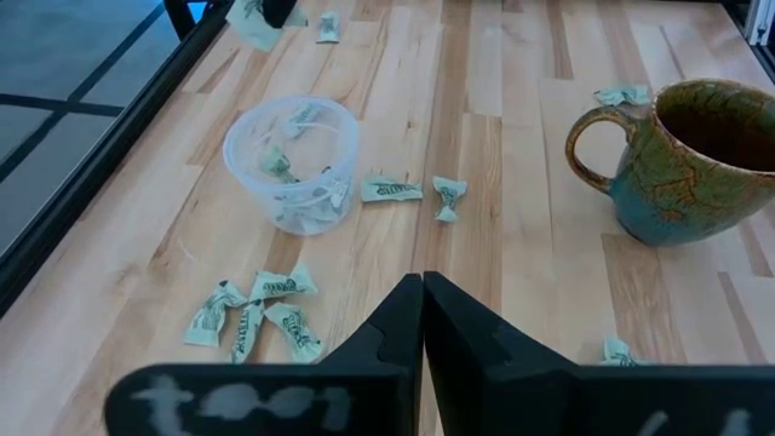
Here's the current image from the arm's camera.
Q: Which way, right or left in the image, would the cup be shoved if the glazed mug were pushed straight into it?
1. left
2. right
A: 1
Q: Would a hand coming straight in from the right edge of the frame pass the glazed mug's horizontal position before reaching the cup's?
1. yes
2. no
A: 1
